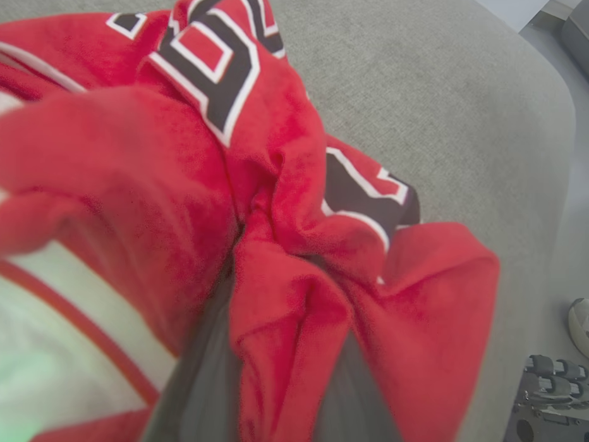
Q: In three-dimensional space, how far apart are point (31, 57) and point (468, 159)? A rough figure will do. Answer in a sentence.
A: The Euclidean distance from point (31, 57) to point (468, 159) measures 227 millimetres.
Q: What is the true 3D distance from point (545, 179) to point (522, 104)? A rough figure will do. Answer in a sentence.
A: The distance separating point (545, 179) and point (522, 104) is roughly 76 millimetres.
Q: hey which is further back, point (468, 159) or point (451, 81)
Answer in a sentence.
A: From the camera's viewpoint, the farther of point (468, 159) and point (451, 81) is point (451, 81).
